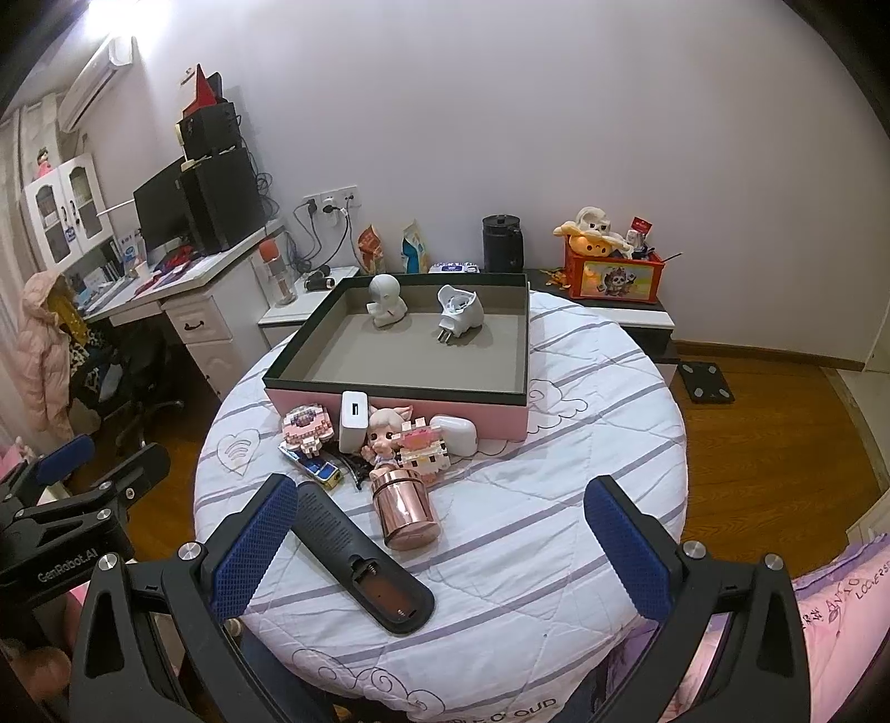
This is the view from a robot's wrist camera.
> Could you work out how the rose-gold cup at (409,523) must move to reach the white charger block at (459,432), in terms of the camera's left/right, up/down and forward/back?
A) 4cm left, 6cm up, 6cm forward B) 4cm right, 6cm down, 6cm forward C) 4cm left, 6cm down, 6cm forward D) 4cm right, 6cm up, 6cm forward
D
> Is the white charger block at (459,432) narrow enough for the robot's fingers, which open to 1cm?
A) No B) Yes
A
